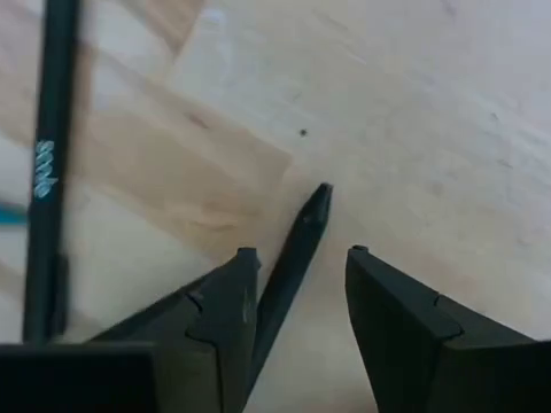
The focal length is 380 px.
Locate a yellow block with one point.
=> not found
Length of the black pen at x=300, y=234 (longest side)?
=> 0.062 m
